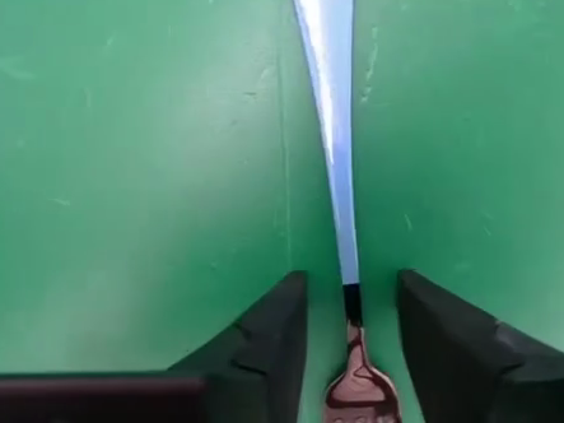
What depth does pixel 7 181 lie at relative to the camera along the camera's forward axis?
0.392 ft

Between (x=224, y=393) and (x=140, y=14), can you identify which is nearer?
(x=224, y=393)

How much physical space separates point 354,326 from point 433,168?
0.156ft

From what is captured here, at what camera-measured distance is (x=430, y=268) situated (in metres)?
0.109

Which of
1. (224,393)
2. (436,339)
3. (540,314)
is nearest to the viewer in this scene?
(224,393)

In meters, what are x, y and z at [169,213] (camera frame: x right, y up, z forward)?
(-0.030, -0.001, 0.115)

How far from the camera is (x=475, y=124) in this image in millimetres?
102

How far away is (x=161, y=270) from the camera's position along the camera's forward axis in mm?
118

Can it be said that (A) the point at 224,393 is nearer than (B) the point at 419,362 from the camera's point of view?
Yes

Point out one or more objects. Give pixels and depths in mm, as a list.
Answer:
- light blue-handled fork (330,101): 104 mm
- silver tines (355,399): 109 mm

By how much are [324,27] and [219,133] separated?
3.8cm

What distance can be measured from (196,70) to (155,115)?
0.052 feet

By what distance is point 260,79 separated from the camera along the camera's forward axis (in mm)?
107

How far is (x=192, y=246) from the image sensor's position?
0.116 metres

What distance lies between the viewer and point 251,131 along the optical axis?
110 millimetres

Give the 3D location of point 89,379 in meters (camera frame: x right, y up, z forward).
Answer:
(-0.016, -0.014, 0.036)

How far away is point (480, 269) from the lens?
10.7 cm

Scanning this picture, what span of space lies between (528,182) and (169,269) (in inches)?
3.92
